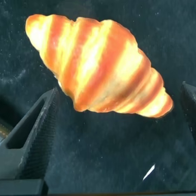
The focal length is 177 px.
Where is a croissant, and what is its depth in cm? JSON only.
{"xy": [100, 68], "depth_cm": 13.0}
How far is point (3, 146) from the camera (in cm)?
7.8
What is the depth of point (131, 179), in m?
0.19
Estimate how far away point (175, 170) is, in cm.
21.1
